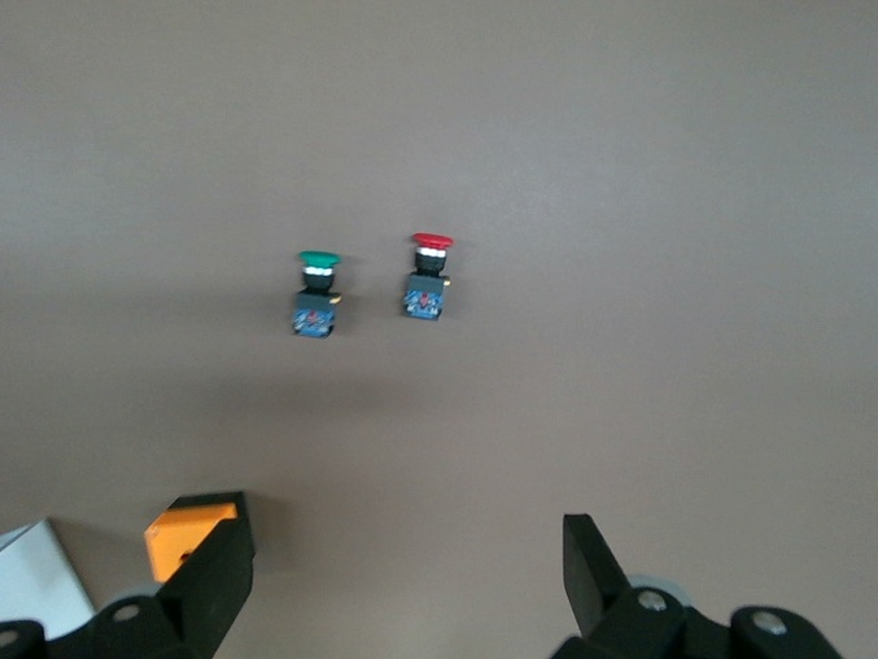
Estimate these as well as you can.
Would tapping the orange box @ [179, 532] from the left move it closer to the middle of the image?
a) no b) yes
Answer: b
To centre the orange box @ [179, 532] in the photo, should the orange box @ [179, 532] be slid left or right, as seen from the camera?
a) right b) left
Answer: a
